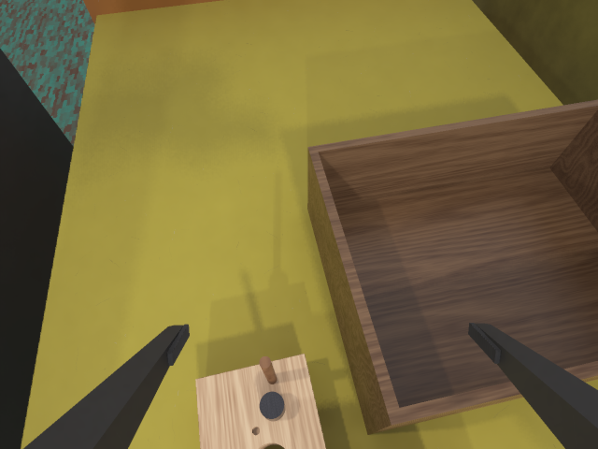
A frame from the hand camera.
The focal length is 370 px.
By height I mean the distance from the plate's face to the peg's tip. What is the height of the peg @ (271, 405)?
20 mm.
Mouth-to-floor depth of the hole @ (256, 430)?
6 mm.
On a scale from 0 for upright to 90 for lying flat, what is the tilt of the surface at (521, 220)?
90°.
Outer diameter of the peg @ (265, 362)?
9 mm.
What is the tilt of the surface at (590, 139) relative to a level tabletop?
90°.
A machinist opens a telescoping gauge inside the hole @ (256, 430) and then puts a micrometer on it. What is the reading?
6 mm.
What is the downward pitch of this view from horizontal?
58°.
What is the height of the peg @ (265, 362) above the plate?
68 mm.
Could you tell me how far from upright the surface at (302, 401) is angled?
90°.
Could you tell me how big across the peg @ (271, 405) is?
20 mm.
